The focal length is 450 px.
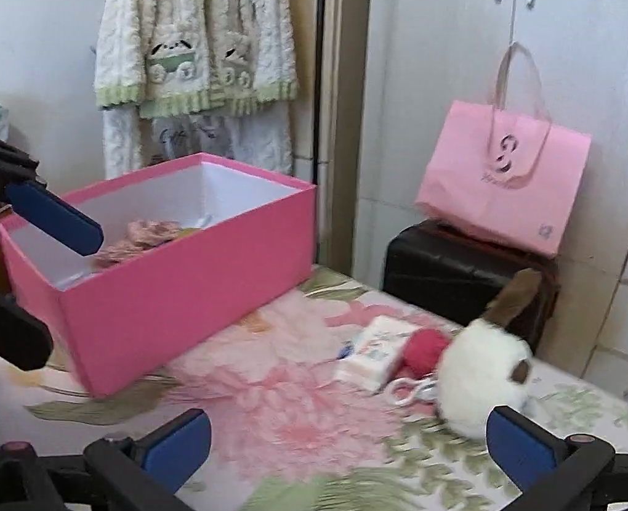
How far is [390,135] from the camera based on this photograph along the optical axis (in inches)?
43.53

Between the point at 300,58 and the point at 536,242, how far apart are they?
876 mm

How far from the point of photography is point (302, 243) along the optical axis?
1.615 feet

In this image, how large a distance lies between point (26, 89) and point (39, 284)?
139.7 centimetres

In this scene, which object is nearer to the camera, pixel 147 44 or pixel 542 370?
pixel 542 370

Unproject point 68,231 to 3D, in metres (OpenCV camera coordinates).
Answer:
(-0.125, -0.015, 0.210)

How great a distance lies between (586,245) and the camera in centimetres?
90.0

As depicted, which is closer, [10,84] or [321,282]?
[321,282]

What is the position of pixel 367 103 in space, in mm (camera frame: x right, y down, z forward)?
(130, -385, 1109)

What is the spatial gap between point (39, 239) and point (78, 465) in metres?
0.449

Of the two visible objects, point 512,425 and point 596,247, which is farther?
point 596,247

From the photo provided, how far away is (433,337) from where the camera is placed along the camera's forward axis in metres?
0.363

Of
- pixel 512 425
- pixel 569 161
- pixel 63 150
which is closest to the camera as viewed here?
pixel 512 425

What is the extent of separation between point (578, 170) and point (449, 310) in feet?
1.277

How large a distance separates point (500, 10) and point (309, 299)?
2.582ft

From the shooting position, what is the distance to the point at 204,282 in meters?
0.397

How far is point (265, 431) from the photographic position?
1.071ft

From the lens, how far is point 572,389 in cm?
36.7

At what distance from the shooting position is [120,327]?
1.110 feet

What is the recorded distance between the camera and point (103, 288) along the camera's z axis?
0.315 m

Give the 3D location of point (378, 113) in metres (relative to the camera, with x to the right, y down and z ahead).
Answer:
(0.155, -0.356, 1.104)

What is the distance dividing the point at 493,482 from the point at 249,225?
299 mm

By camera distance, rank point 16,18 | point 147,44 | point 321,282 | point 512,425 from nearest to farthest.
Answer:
point 512,425, point 321,282, point 147,44, point 16,18
